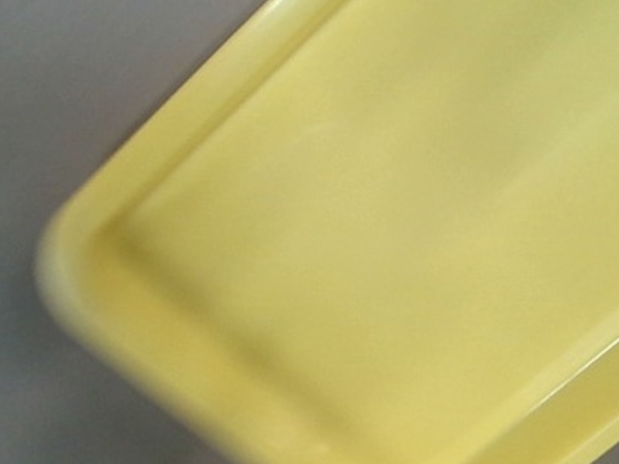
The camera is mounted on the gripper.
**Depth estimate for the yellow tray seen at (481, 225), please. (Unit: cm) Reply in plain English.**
The camera is 31.4 centimetres from the yellow tray seen at (481, 225).

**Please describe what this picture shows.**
The picture shows a close, blurry view of part of a yellow, tray-like object with a raised rim and a rounded corner, set against a plain grey surface.

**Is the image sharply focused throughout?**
No, it is noticeably blurry.

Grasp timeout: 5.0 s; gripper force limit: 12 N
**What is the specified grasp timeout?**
5.0 s

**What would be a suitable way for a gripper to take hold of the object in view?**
Grasp it by its raised rim.

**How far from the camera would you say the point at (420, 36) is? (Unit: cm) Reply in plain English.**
The depth is 28.1 centimetres.

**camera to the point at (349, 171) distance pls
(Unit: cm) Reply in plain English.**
Close to 29.4 centimetres.

